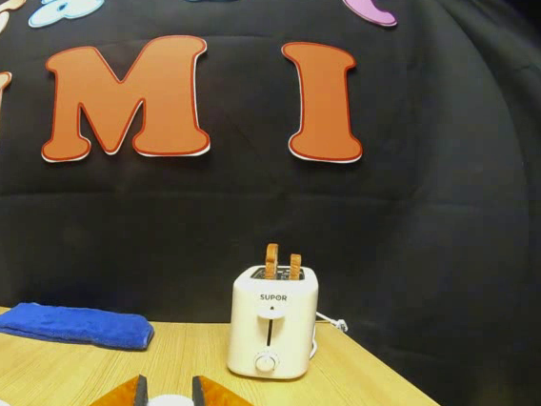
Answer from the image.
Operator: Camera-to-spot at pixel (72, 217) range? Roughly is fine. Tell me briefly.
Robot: 21 inches, roughly.
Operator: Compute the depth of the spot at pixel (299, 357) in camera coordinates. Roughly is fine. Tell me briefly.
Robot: Maybe 15 inches.
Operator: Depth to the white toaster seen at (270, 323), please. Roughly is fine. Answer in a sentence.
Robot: It's roughly 15 inches from the lens.
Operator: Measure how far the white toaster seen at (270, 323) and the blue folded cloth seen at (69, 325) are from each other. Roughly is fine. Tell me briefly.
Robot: Estimated: 16 inches.
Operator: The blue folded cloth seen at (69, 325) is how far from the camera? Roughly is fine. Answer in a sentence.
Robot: The camera is 18 inches from the blue folded cloth seen at (69, 325).
